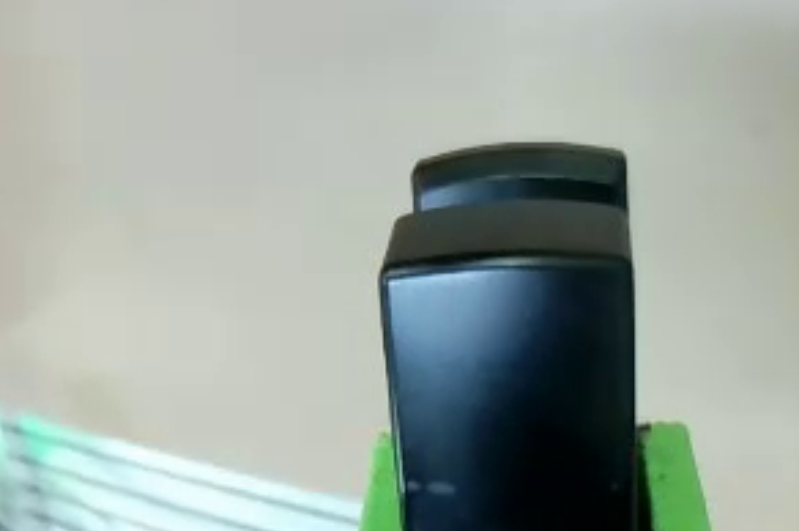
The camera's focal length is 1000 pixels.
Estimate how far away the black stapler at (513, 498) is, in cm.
11.6
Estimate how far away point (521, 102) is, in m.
0.327
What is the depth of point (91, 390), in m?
0.470
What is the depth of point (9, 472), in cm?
75.6
